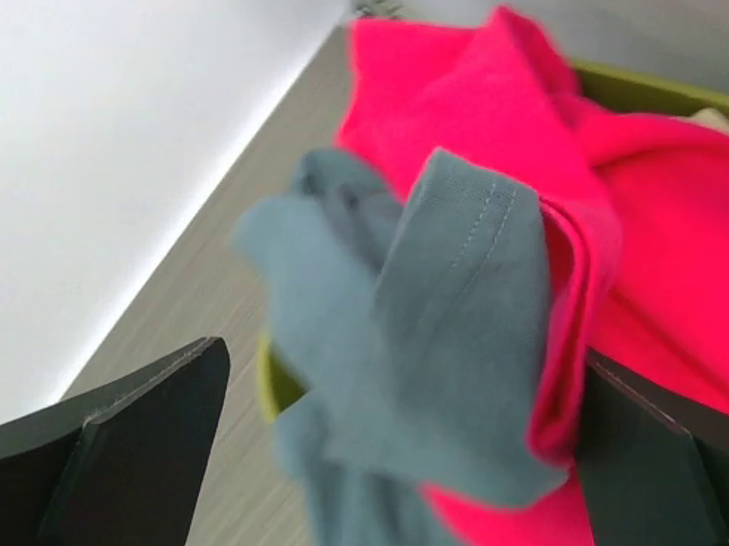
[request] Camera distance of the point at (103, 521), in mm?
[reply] Roughly 91 millimeters
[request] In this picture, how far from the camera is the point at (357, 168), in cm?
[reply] Roughly 33.6 centimeters
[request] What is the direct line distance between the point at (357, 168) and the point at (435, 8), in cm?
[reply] Roughly 28.5 centimeters
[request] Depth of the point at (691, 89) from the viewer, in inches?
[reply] Roughly 10.1 inches
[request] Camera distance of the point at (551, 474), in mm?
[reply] Roughly 123 millimeters
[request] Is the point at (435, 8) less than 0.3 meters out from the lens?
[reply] No
